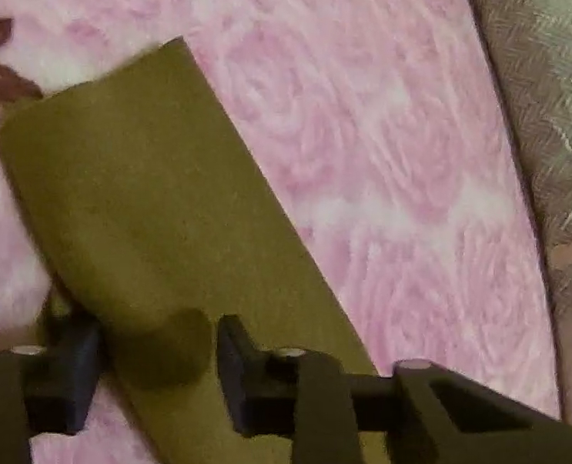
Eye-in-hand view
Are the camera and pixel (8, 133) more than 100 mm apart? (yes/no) yes
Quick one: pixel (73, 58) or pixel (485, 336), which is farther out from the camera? pixel (485, 336)
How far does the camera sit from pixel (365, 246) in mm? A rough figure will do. 286
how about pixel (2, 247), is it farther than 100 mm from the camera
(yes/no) yes
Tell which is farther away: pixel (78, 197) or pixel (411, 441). pixel (78, 197)
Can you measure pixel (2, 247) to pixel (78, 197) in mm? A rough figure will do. 25
